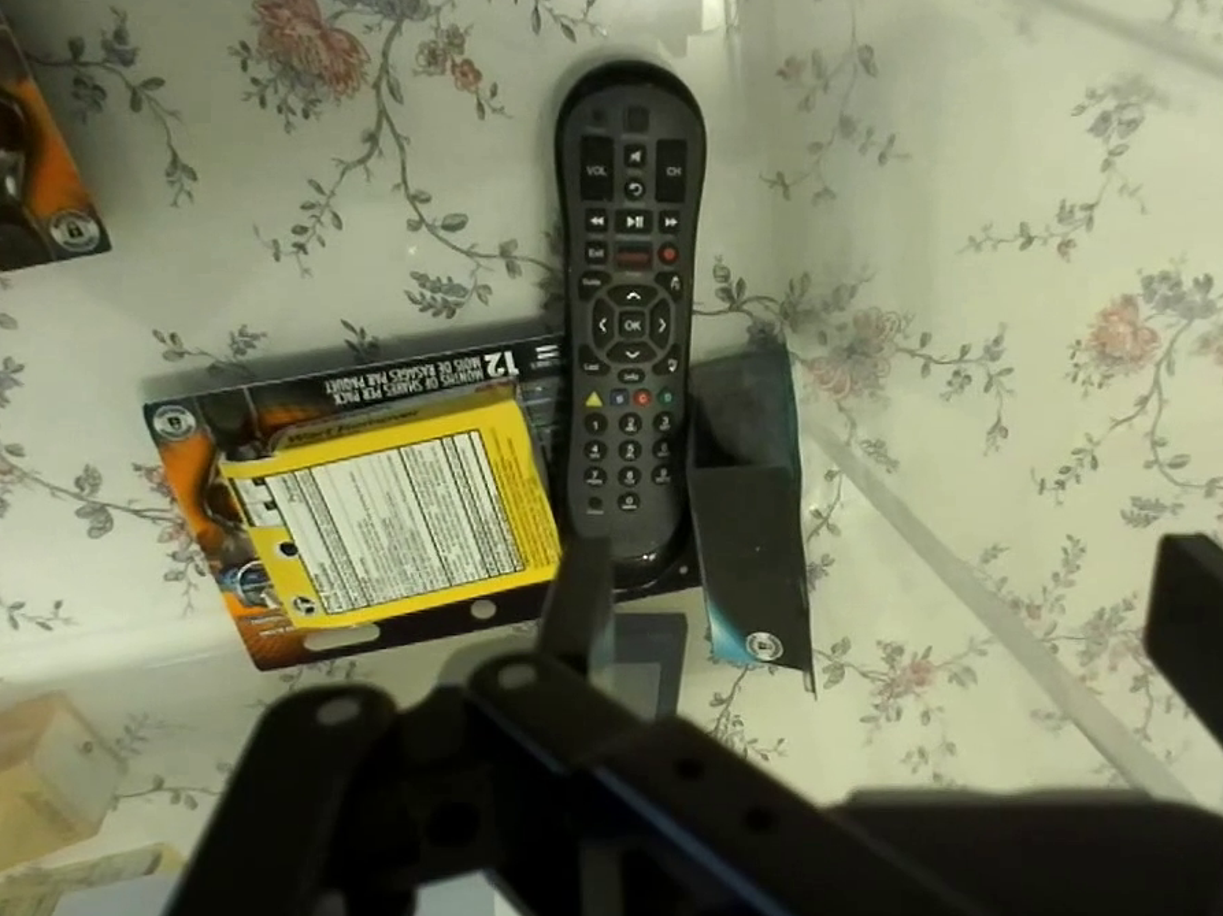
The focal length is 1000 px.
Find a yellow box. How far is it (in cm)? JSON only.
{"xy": [397, 511], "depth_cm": 37.7}
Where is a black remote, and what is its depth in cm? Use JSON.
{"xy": [629, 141], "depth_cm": 34.0}
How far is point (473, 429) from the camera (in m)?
0.365
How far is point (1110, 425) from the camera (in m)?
0.458
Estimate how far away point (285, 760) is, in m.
0.099
